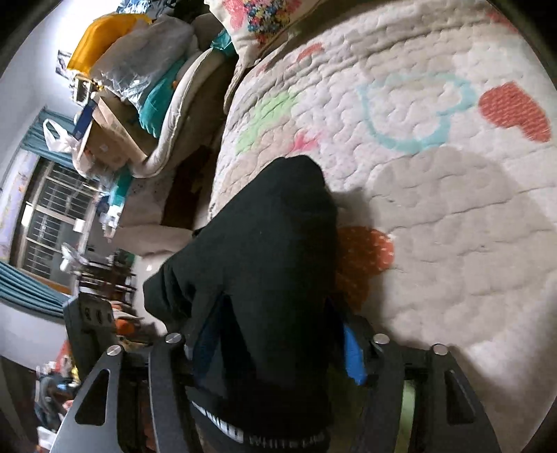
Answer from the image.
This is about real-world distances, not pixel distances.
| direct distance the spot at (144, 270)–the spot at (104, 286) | 75.7 centimetres |
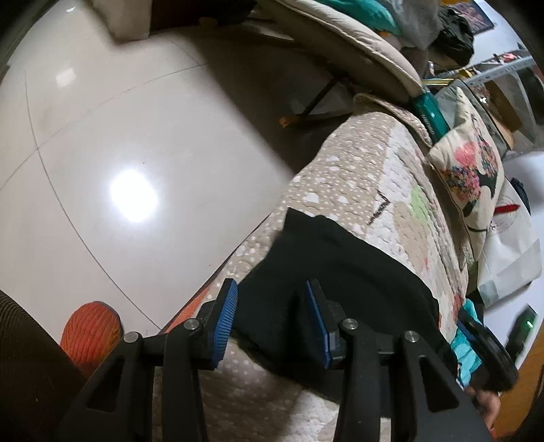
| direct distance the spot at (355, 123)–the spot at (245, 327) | 39.1 centimetres |
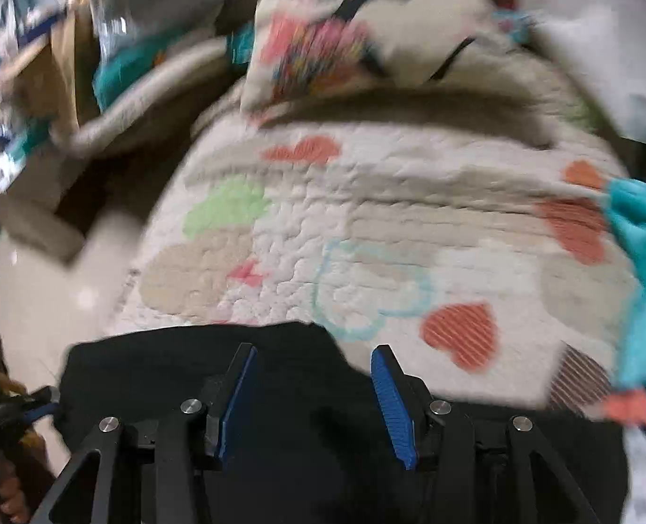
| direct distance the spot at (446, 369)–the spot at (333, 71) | 30.7 centimetres |
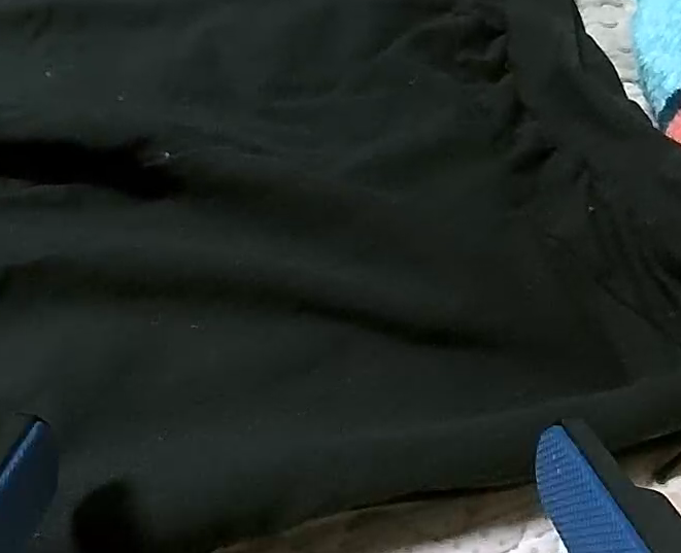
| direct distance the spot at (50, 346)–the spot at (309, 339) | 7.6 centimetres |
